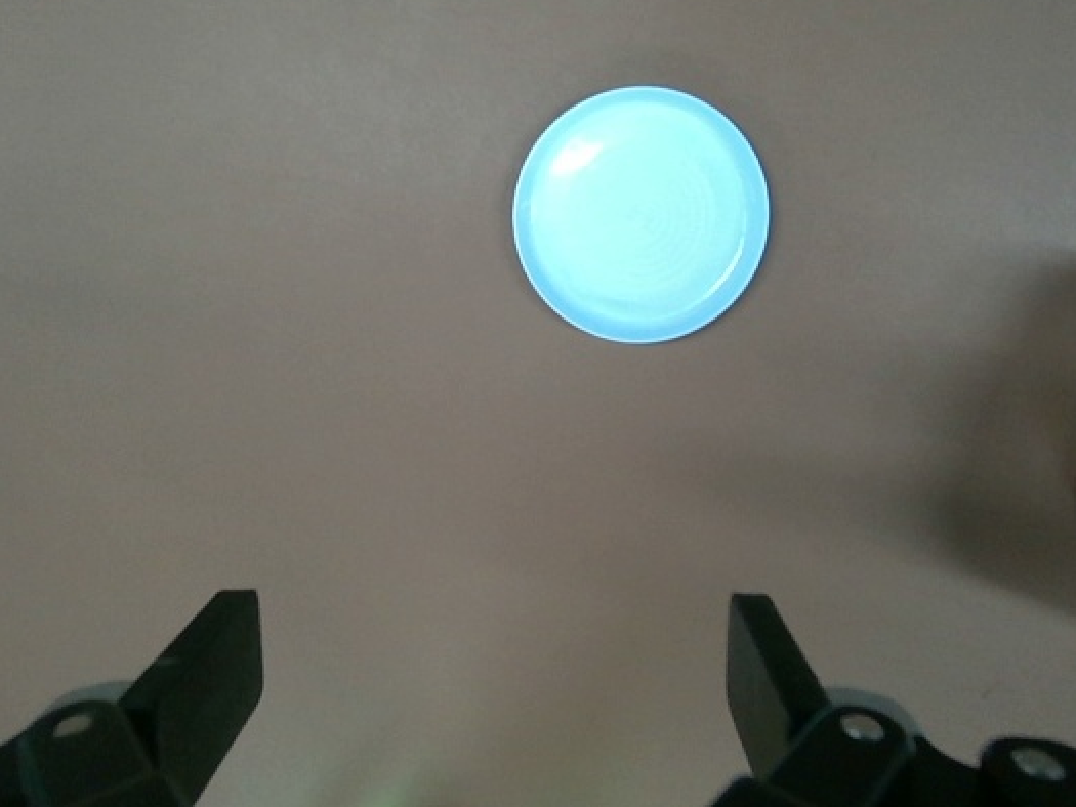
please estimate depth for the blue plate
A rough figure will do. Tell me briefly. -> Its depth is about 591 mm.
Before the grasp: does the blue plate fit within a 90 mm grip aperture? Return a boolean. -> False
